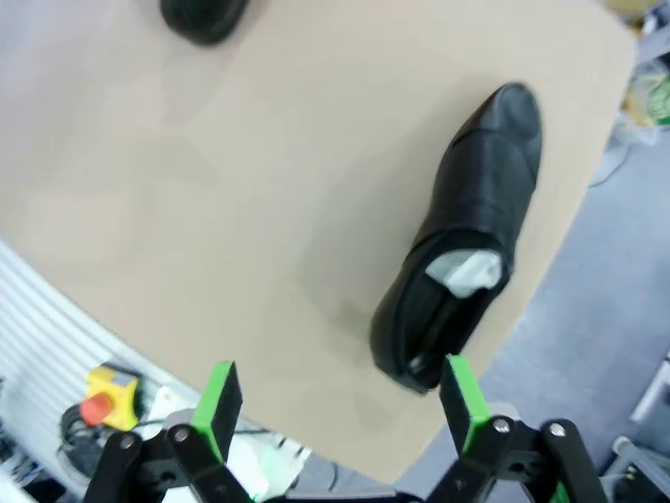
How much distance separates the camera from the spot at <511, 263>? Around 24.8 centimeters.
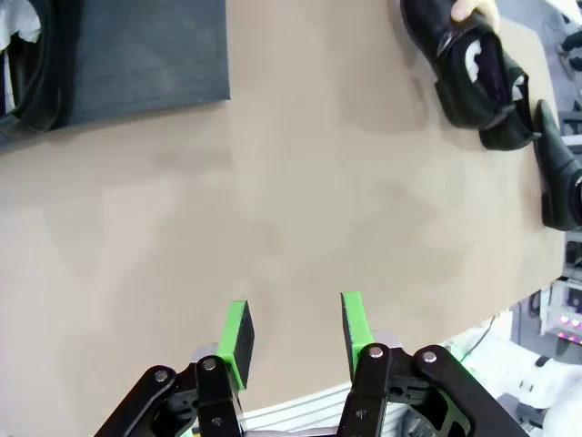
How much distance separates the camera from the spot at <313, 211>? Around 40.4 centimeters.
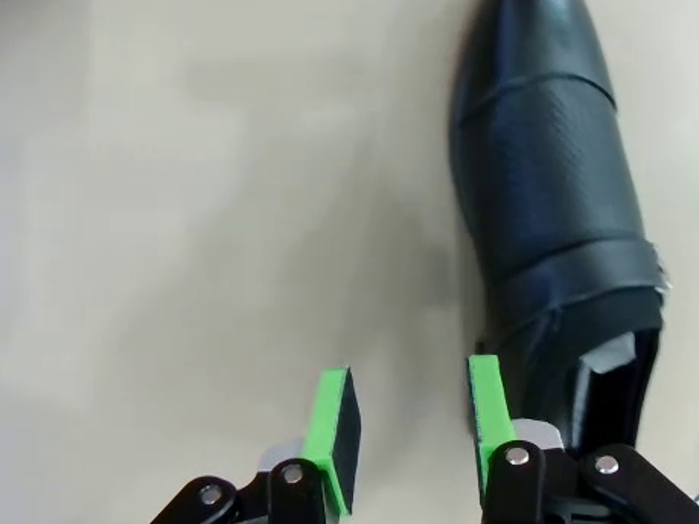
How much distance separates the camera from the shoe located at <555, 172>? Around 21.5 centimeters.
